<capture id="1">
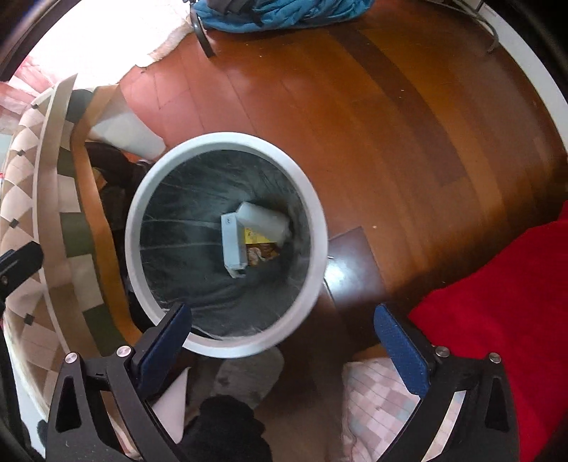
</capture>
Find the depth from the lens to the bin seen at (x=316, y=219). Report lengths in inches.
8.0 inches.

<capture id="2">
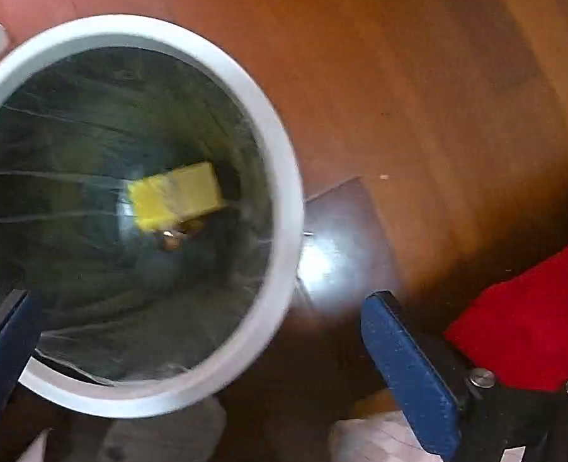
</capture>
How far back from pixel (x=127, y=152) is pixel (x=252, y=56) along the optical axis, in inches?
3.3 inches.

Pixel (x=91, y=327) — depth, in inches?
10.9 inches.

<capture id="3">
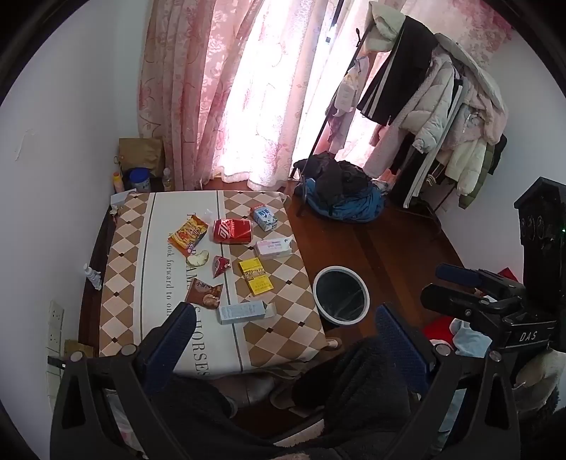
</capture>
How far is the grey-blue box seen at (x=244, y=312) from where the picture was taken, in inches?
18.3 inches.

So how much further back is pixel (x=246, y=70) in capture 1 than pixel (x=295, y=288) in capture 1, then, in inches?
9.4 inches.

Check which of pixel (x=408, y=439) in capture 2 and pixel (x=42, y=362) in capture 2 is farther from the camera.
Pixel (x=408, y=439) in capture 2.

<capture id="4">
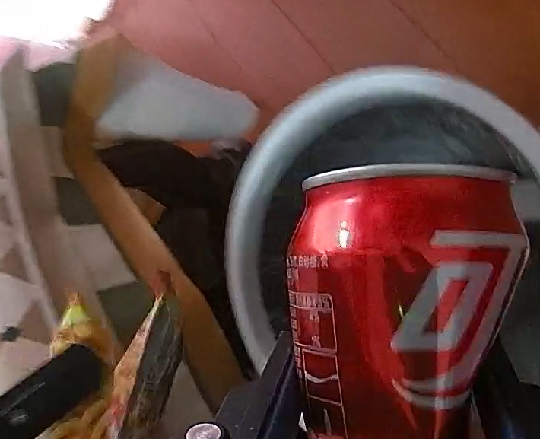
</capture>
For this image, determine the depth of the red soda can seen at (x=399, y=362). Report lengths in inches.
3.4 inches.

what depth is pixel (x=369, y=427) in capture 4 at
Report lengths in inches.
3.5 inches.

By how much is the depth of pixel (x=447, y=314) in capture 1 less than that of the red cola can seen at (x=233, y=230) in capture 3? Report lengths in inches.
12.2 inches.

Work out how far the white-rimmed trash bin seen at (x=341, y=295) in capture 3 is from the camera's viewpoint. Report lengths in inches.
37.5 inches.

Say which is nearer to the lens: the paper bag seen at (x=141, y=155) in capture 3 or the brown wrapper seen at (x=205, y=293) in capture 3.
The brown wrapper.

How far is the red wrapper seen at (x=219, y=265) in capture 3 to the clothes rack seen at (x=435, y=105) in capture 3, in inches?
48.5 inches.

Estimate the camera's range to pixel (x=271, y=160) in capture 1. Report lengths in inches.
8.4 inches.

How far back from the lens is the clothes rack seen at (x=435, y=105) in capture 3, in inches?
29.9 inches.

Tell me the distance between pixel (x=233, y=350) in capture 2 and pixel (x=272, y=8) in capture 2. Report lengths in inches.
17.3 inches.

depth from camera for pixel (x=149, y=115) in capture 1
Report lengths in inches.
21.3 inches.

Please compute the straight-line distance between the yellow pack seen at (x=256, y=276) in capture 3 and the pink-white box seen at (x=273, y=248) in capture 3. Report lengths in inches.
3.7 inches.

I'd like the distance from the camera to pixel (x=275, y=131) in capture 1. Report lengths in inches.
19.2 inches.

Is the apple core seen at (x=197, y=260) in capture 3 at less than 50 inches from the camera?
Yep.

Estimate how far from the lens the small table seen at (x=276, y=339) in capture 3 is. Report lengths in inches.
18.7 inches.

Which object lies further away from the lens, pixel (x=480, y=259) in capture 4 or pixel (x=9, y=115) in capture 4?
Pixel (x=9, y=115) in capture 4.

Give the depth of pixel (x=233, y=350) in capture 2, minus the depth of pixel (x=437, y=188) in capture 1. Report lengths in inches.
-8.8 inches.

